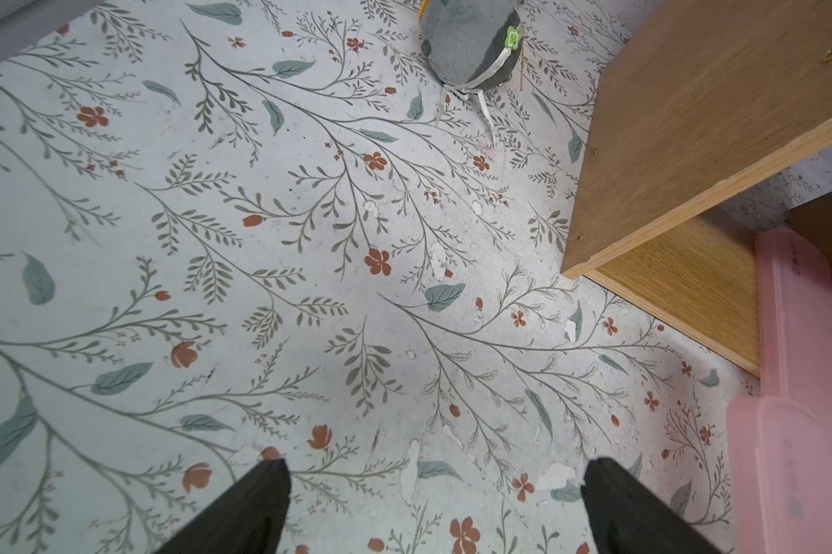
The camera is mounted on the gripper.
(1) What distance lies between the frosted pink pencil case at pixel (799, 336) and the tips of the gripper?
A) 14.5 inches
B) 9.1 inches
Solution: A) 14.5 inches
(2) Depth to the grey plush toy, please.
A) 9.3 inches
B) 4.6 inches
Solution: A) 9.3 inches
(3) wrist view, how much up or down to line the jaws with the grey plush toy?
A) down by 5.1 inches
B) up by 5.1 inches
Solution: B) up by 5.1 inches
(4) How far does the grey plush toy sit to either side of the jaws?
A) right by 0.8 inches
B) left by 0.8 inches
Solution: A) right by 0.8 inches
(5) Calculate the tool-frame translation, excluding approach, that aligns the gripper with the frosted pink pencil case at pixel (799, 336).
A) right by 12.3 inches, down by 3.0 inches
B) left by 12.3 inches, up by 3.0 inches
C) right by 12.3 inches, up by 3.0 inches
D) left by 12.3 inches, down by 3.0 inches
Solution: A) right by 12.3 inches, down by 3.0 inches
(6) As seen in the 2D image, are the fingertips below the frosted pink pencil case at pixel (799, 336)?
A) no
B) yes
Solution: B) yes
